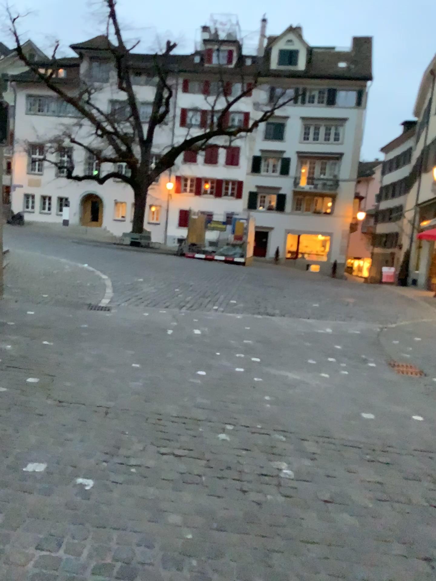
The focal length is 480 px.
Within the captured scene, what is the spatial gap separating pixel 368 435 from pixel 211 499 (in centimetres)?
169

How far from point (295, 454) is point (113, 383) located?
1719 mm

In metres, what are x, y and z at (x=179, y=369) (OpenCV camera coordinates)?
(-0.38, 0.86, 4.76)

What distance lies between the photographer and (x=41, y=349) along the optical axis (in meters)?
4.82

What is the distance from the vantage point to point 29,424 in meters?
3.12

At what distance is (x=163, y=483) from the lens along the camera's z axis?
8.45 ft

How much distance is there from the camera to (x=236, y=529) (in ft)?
7.40

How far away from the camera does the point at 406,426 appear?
3.98 meters

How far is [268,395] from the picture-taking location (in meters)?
4.37

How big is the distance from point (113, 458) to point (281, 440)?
122cm

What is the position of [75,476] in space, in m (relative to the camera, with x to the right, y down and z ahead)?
(-0.76, 1.02, 2.54)

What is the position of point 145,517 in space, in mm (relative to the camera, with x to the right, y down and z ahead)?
(-339, 1102, 2250)

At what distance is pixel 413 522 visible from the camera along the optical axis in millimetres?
2506

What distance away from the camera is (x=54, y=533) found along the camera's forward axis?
205 cm

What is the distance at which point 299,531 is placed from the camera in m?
2.30

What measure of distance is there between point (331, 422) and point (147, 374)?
173 centimetres
